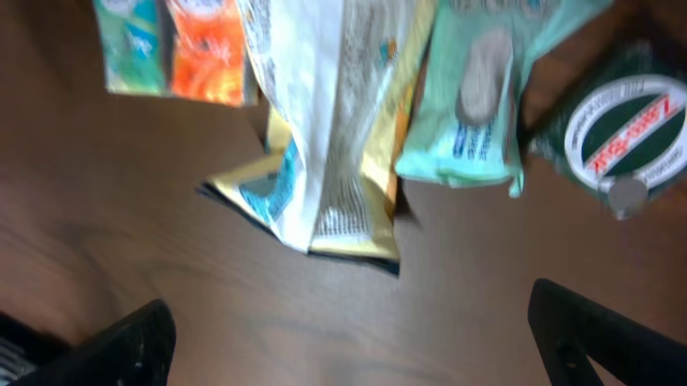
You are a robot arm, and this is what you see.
Relative to the teal packet at pixel [495, 33], is the green packet at pixel [612, 137] on the left or the right in the image? -> Right.
Would the fingertips overshoot the teal packet at pixel [495, 33] if the gripper advanced 24cm? Yes or no? -> Yes.
Which vertical direction in the frame gets the green packet at pixel [612, 137] over to the teal packet at pixel [495, 33]? -> Up.
